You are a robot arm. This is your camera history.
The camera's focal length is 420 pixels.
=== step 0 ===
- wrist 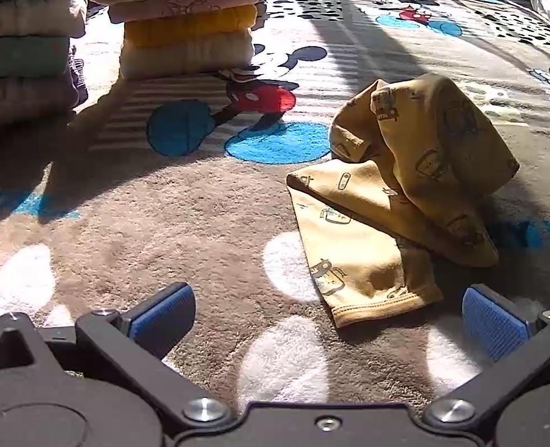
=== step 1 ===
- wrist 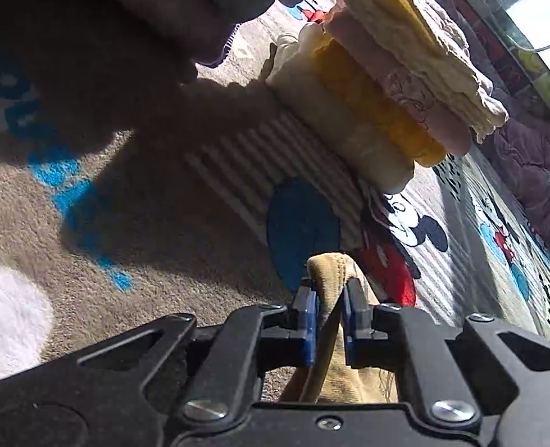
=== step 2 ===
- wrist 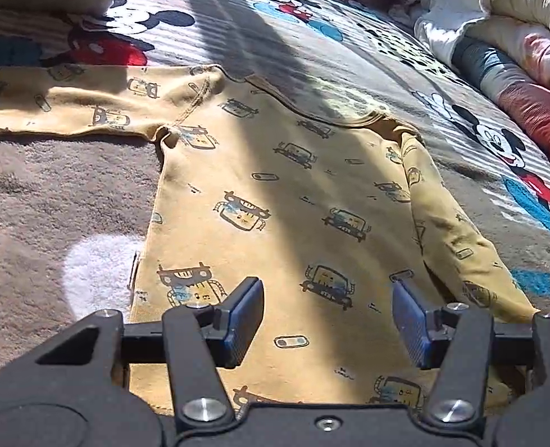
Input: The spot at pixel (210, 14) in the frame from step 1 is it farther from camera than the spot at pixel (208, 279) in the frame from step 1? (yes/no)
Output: yes
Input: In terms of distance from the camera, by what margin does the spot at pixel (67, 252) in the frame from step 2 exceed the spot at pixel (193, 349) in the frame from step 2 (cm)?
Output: 10.5 cm
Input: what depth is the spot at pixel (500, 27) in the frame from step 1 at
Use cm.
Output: 136.6 cm
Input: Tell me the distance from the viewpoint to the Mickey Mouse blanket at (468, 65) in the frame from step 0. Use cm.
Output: 58.8 cm
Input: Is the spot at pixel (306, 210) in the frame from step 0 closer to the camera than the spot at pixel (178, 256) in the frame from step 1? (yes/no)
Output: no
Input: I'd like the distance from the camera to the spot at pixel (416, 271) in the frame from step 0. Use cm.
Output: 29.1 cm
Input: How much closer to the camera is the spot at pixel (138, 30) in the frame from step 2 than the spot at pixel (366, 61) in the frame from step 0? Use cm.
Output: 16.7 cm
